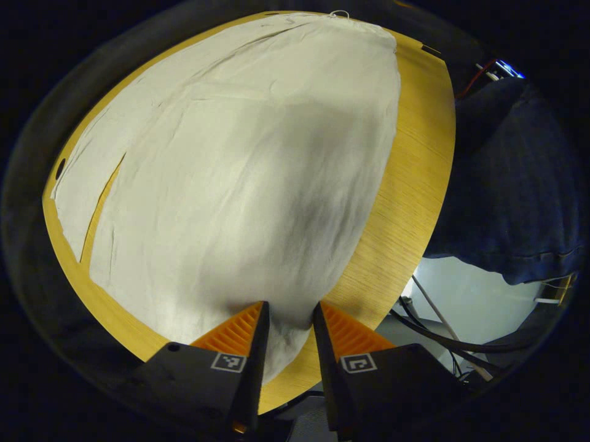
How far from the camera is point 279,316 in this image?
4.91 inches

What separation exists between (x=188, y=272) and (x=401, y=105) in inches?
9.50

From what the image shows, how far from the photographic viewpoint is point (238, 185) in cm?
13.0

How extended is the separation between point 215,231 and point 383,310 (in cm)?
13.9

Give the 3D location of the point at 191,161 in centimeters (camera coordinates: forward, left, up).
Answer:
(13.2, 8.1, 5.4)

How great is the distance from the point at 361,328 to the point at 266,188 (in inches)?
4.55

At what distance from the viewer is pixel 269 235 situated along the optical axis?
127 mm

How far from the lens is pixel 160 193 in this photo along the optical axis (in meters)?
0.132

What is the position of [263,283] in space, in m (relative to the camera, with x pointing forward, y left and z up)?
(0.127, 0.021, -0.049)

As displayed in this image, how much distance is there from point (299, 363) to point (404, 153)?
20.9 cm

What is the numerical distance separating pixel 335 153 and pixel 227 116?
0.096 meters

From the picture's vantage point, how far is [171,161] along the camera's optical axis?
0.435ft

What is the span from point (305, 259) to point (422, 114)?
0.184 m

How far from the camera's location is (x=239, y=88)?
0.137m

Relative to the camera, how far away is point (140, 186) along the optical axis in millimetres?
133

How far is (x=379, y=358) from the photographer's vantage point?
59 mm

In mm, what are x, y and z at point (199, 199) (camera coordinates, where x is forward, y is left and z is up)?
(131, 70, 18)

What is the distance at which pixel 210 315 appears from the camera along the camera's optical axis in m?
0.126
